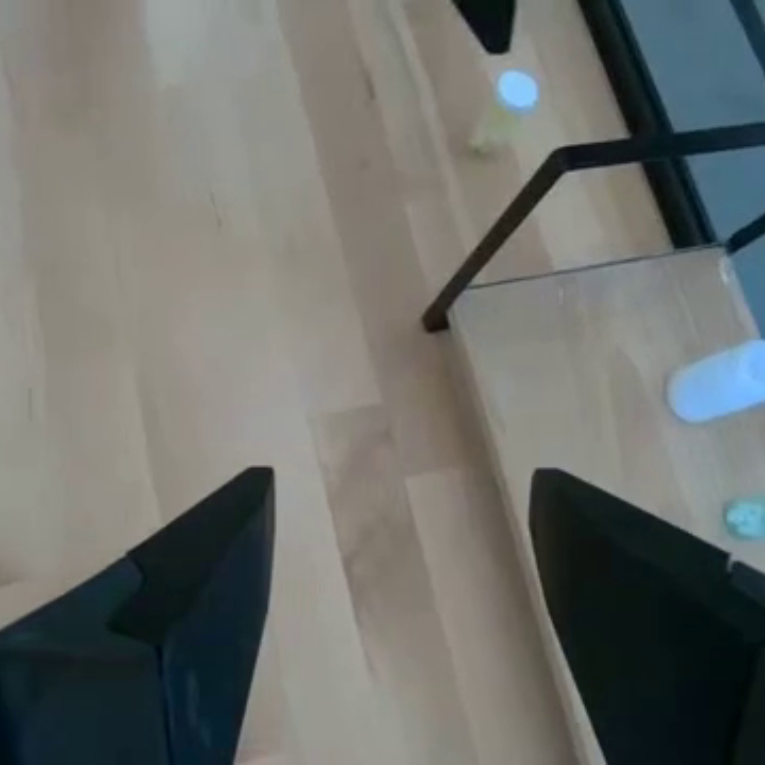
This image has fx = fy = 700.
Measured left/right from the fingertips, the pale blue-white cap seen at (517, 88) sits 104 mm to the right.
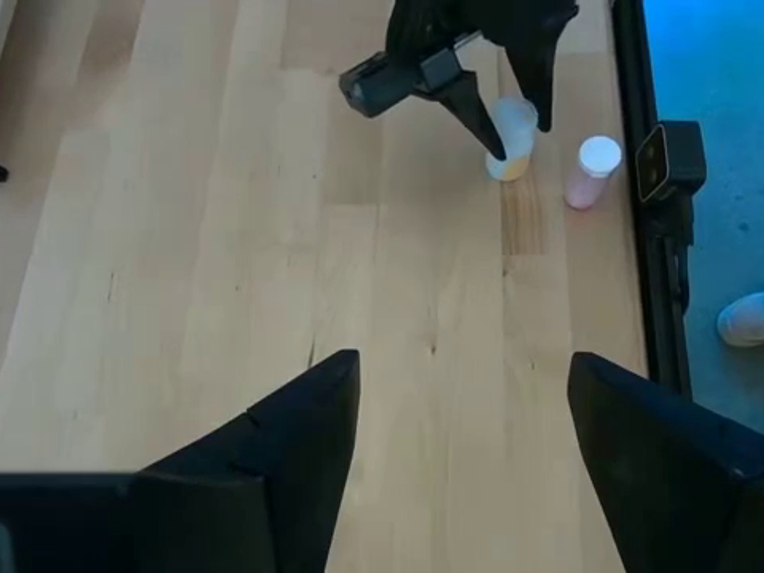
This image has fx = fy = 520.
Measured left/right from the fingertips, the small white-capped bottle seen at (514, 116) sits 53 mm to the right.
